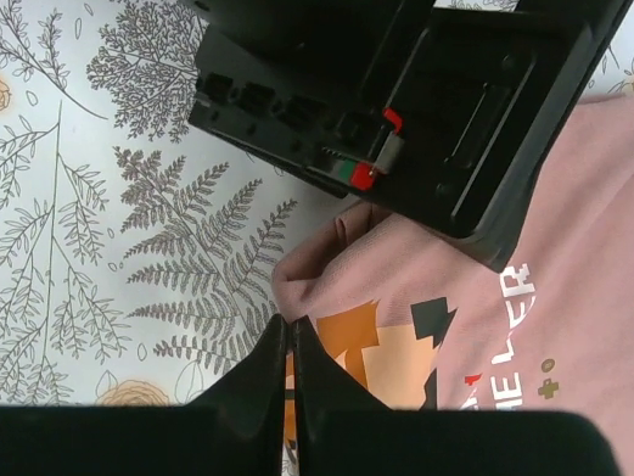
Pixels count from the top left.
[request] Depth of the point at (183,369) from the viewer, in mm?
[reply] 242
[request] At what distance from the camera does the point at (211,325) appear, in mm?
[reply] 241
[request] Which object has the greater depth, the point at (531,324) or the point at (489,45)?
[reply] point at (531,324)
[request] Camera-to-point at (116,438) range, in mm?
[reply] 31
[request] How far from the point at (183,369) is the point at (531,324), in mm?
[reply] 172
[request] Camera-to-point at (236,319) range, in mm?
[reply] 241
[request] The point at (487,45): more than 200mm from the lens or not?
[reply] no
